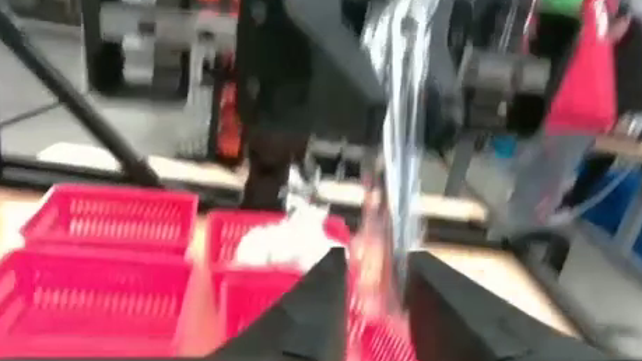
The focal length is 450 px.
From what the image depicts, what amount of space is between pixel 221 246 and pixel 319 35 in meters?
0.392

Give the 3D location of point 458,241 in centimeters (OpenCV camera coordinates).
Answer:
(20.0, 8.9, 65.4)

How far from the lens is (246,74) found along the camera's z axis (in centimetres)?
15.1

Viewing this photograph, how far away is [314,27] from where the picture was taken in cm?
13.1

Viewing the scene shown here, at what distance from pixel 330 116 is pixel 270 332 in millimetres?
76

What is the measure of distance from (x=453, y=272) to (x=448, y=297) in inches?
0.50

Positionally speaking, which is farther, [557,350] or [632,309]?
[632,309]

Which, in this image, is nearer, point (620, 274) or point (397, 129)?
point (397, 129)

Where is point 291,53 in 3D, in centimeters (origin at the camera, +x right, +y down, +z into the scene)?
(-0.9, -4.1, 14.6)

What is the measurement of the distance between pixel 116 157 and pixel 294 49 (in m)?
0.515

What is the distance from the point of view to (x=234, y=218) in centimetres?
50.5

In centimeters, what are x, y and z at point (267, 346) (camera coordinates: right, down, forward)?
(-0.7, 2.2, 6.0)

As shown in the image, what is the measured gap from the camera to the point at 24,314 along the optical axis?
1.252 ft

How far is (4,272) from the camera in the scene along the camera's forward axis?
0.360 m

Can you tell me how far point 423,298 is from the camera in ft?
0.285

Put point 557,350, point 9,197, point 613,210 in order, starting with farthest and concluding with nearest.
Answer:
1. point 613,210
2. point 9,197
3. point 557,350

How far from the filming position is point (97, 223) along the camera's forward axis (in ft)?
1.661

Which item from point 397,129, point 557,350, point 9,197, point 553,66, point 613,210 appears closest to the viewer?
point 557,350

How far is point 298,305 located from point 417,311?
0.101ft

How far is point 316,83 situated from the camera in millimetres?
134

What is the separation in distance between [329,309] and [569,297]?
1.884ft

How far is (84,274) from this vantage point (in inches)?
15.42
